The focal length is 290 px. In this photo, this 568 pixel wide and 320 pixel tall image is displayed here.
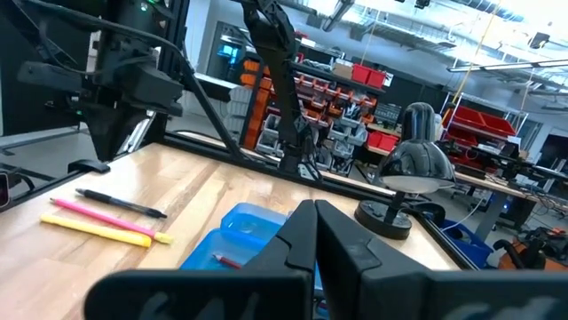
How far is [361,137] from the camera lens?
2136 mm

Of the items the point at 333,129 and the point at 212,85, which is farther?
the point at 212,85

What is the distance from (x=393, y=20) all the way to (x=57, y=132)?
4.37 m

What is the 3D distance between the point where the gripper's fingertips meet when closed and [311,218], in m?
0.02

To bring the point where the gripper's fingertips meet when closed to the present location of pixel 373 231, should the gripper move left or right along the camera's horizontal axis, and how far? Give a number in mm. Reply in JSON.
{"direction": "right", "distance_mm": 173}

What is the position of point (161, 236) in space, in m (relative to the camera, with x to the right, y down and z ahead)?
(-0.166, 0.100, 0.383)

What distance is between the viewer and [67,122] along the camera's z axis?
2.57 metres

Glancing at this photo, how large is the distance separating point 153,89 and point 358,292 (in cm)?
34.3

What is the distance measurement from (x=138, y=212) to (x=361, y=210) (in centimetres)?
44.1

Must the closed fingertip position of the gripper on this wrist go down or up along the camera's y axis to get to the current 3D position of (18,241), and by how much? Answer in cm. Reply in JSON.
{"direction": "down", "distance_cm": 7.0}

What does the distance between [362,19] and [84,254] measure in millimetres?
4781

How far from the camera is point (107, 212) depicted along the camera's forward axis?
0.41 meters

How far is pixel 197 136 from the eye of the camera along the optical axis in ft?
2.69

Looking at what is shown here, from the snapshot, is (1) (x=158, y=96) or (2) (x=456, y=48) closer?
(1) (x=158, y=96)

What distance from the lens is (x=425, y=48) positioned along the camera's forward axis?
4.31 m

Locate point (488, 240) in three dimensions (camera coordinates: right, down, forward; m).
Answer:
(2.022, 0.795, 2.859)

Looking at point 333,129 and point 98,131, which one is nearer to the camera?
point 98,131

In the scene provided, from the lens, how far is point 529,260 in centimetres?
211.0

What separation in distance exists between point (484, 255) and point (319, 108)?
185.0 centimetres

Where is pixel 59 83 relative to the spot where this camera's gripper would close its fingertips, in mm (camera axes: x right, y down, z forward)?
(-238, -96, 179)

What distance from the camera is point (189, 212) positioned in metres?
0.47

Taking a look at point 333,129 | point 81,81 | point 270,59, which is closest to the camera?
point 81,81

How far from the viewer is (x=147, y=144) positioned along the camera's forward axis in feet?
2.31

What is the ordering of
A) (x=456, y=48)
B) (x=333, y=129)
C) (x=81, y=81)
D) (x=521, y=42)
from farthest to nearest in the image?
1. (x=456, y=48)
2. (x=521, y=42)
3. (x=333, y=129)
4. (x=81, y=81)

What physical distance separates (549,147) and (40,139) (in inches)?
212.21

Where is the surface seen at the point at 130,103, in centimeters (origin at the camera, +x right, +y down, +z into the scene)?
(-18.7, -6.8, 34.5)

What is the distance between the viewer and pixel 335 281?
7.7 centimetres
